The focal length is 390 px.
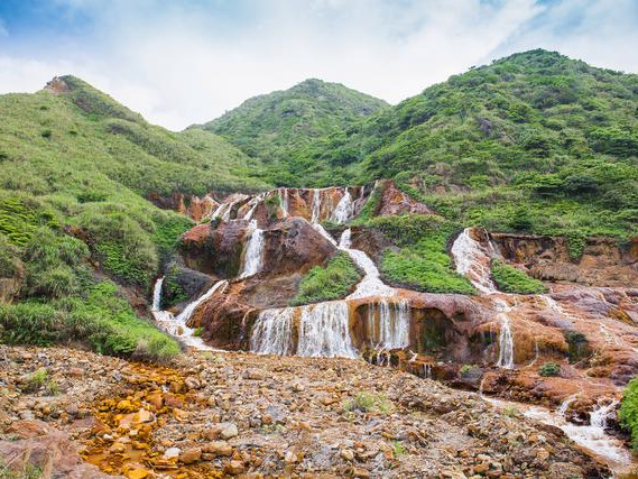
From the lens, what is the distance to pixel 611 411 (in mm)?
9968

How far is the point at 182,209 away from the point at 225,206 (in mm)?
5878

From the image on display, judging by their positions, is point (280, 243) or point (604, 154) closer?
point (280, 243)

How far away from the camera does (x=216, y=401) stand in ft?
29.4

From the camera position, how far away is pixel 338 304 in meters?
18.2

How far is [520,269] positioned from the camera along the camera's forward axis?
24.0 m

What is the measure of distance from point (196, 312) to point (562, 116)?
152 ft

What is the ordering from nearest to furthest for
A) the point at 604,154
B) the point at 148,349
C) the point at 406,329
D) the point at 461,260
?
the point at 148,349 < the point at 406,329 < the point at 461,260 < the point at 604,154

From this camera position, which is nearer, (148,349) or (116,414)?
(116,414)

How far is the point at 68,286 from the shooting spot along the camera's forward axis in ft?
50.1

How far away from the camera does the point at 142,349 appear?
12.2 meters

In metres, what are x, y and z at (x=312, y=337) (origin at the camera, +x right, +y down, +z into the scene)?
(-0.29, 4.34, 17.43)

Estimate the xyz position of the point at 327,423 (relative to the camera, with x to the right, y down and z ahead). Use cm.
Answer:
(19, 379, 808)

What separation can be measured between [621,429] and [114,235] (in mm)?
23439

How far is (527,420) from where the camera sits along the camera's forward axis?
343 inches

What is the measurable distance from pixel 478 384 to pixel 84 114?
61614 mm

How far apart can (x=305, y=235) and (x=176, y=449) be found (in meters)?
20.2

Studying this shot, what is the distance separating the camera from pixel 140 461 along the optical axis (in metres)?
6.32

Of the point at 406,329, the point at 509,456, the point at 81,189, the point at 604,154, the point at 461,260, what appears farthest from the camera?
the point at 604,154

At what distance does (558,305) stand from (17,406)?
19.8 meters

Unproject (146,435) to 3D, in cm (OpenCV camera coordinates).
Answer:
(-311, 354, 714)

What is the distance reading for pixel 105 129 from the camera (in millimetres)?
51622

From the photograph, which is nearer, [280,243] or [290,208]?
[280,243]
